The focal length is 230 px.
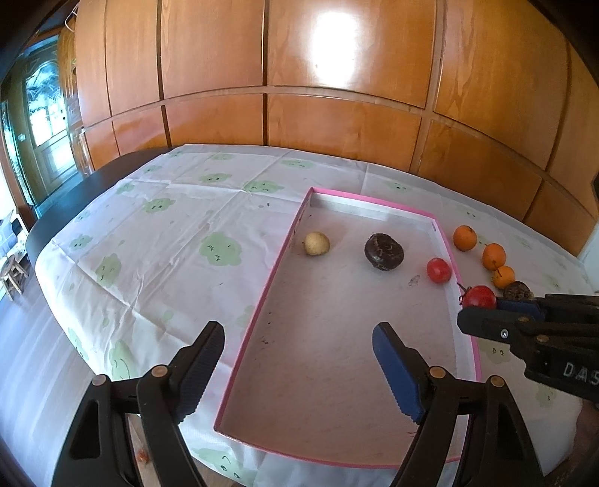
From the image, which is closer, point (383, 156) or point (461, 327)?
point (461, 327)

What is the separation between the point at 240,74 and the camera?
433 mm

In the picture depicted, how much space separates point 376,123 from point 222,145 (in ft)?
1.344

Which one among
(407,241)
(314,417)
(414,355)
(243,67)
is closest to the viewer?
(414,355)

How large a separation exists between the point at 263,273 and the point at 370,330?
4.82 inches

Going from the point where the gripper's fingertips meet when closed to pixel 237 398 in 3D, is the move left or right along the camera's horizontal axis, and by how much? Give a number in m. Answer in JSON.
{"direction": "left", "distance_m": 0.045}

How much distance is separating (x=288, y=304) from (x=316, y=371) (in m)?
0.068

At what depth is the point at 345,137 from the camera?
48.8 centimetres

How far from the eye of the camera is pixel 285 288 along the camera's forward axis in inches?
8.72

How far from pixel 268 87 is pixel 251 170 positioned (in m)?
0.256

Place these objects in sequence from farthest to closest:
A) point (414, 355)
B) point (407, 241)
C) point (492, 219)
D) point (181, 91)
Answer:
point (181, 91), point (492, 219), point (407, 241), point (414, 355)

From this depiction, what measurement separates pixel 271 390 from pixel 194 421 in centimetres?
6.8

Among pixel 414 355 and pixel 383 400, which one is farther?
pixel 383 400

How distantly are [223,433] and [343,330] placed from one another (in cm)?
13.0

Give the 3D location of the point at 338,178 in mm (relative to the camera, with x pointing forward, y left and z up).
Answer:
(409, -76, 155)

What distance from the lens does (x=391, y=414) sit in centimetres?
13.8

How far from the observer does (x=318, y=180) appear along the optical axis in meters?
0.396

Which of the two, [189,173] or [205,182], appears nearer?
[205,182]

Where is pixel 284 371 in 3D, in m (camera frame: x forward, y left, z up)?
(0.164, 0.011, -0.086)

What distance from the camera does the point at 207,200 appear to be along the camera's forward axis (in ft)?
1.126

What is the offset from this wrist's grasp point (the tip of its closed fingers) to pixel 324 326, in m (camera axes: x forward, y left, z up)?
(0.064, -0.024, -0.023)

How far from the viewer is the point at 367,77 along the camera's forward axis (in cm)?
36.8

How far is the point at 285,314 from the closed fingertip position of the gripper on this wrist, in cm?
7.2

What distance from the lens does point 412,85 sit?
0.344 metres

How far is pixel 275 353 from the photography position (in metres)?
0.174

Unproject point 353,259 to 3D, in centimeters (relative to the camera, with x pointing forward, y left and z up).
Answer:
(25.4, -6.2, 0.1)

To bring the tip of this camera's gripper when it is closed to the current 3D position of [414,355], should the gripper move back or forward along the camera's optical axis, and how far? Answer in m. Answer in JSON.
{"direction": "back", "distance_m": 0.050}
